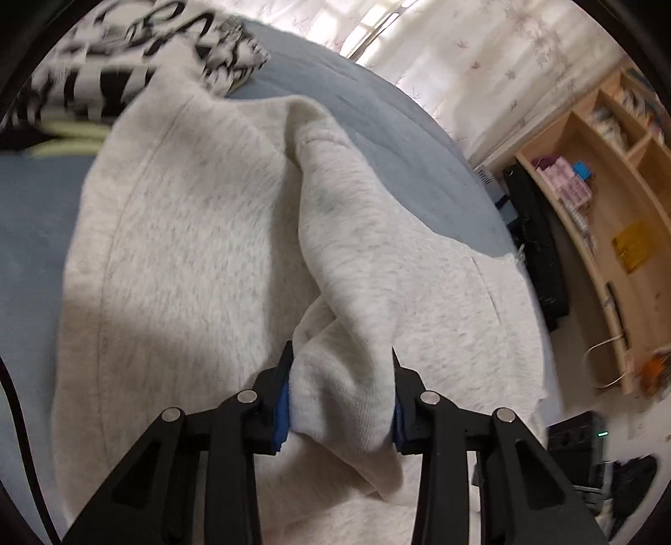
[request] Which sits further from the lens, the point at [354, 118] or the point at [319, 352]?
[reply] The point at [354, 118].
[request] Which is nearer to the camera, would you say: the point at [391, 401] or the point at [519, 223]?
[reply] The point at [391, 401].
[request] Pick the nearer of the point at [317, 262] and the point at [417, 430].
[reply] The point at [417, 430].
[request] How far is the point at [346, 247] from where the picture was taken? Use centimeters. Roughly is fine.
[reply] Around 11 cm.
